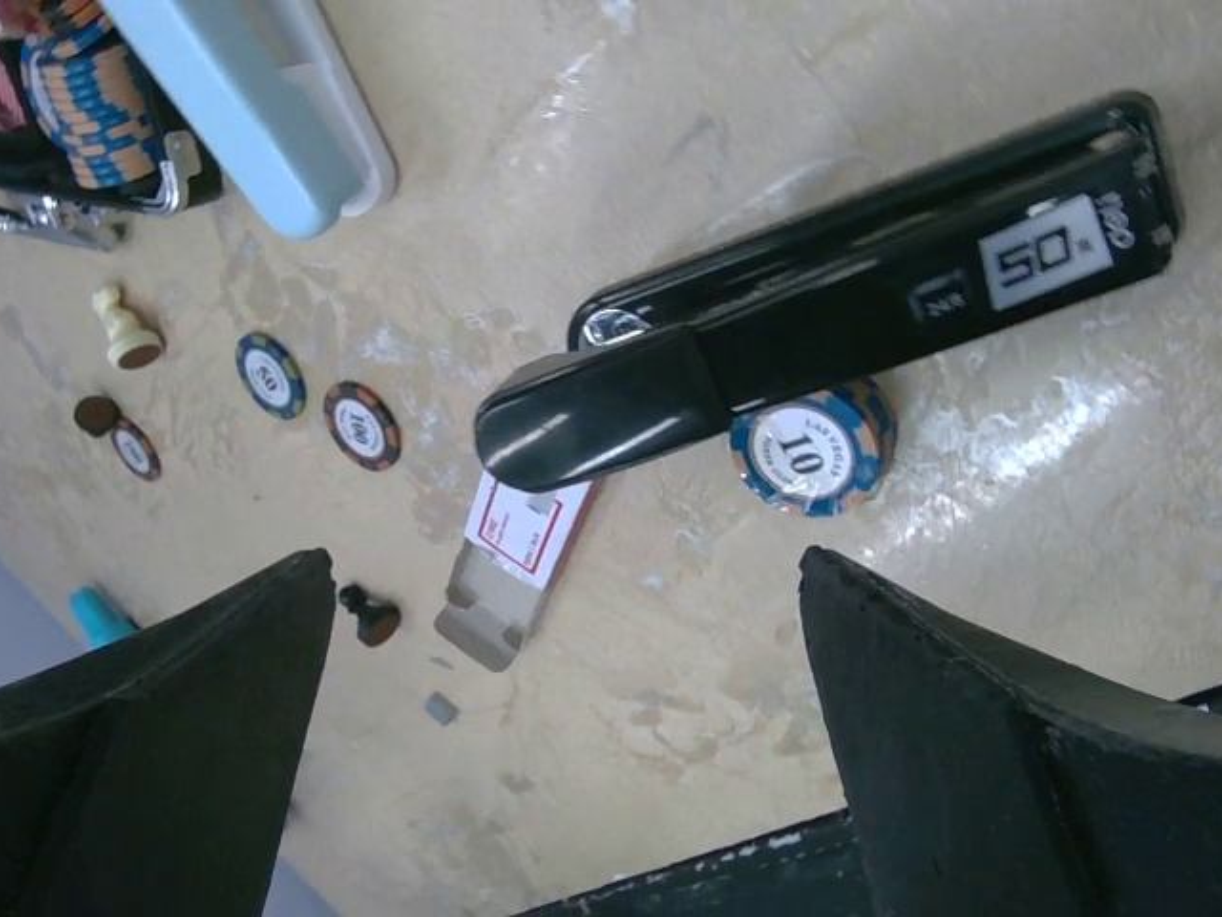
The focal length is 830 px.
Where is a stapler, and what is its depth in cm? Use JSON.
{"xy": [1030, 224], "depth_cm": 14.3}
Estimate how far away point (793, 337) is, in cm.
16.5
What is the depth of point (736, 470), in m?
0.251
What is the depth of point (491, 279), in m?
0.265
